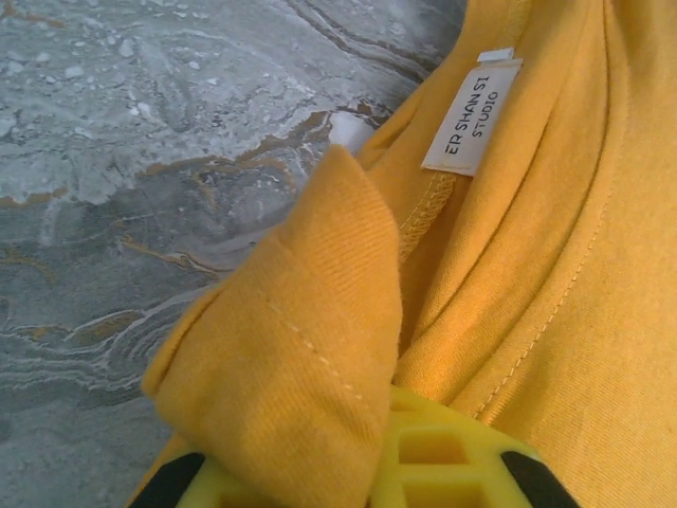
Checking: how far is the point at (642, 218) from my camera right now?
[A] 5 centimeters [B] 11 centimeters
[B] 11 centimeters
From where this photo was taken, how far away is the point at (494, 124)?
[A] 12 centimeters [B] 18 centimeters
[A] 12 centimeters
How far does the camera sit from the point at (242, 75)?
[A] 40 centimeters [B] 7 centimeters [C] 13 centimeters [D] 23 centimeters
[C] 13 centimeters
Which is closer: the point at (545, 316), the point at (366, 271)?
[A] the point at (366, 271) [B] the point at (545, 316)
[A] the point at (366, 271)
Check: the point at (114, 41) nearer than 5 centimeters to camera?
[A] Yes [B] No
[B] No
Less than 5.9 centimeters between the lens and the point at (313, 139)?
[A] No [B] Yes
[A] No
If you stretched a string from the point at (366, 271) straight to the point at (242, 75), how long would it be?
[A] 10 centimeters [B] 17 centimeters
[A] 10 centimeters
